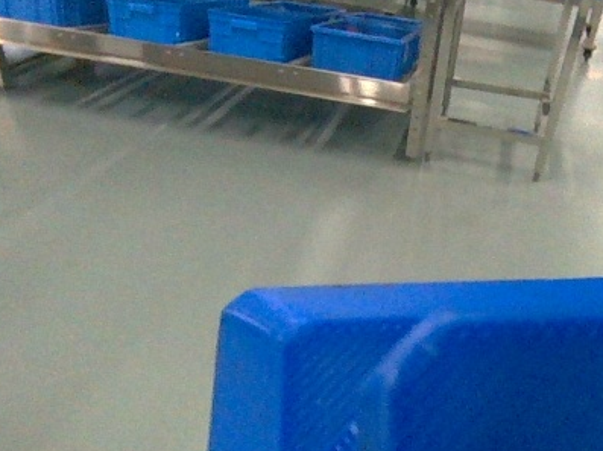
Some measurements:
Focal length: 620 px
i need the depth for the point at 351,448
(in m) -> 0.058
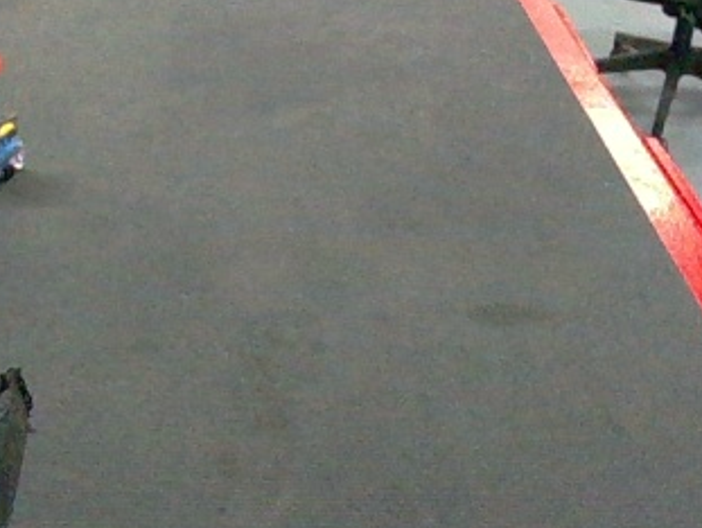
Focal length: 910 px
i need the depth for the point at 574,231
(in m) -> 0.537
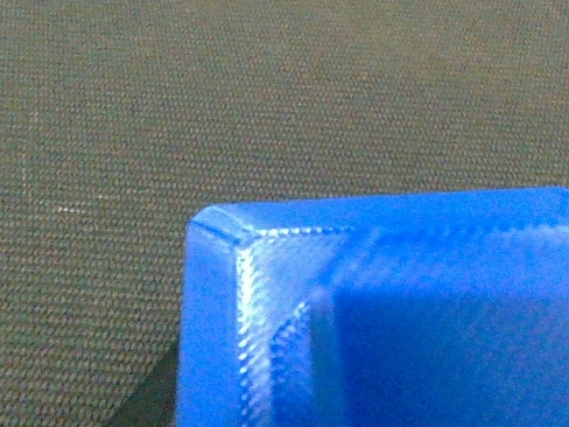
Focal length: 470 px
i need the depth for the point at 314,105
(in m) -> 0.148
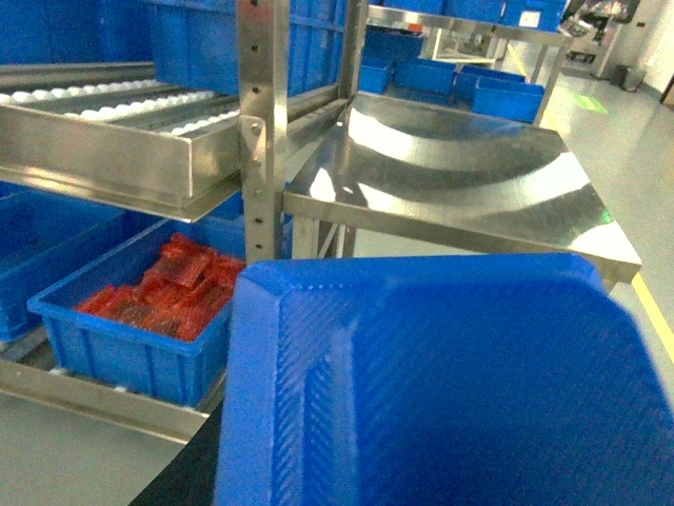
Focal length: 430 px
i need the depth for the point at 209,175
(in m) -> 0.530
